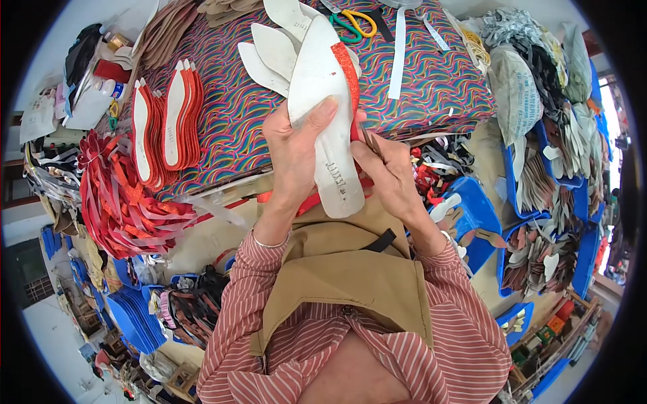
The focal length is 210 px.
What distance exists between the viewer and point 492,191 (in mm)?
1009

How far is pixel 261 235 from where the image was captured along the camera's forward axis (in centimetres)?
28.4

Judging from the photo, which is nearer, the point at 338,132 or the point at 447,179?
the point at 338,132

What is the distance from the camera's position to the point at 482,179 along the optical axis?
3.257 feet

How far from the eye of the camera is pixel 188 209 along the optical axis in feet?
1.69

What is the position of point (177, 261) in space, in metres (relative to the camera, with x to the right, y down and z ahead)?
(-1.150, 0.501, 1.310)

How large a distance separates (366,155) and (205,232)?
1311 mm

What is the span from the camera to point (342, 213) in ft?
0.95

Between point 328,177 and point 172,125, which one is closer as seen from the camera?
point 328,177

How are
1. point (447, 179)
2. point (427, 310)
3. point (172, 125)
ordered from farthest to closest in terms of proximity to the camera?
1. point (447, 179)
2. point (172, 125)
3. point (427, 310)

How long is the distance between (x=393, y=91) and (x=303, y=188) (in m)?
0.29

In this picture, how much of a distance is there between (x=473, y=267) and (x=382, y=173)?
1211 millimetres

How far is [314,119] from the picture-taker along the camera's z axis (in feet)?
0.65

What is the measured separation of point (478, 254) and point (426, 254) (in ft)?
3.50

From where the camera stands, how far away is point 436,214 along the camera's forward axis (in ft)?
3.26

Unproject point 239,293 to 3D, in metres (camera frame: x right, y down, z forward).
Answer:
(-0.124, 0.143, 0.274)

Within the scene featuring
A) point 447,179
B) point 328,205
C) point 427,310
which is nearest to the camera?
point 427,310

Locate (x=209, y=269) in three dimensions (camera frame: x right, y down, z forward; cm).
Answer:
(-64.0, 40.1, 101.3)

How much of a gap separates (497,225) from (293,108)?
4.189 feet

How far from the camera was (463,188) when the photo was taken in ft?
3.05

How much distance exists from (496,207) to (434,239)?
4.046 ft

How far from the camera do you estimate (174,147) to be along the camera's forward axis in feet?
1.12
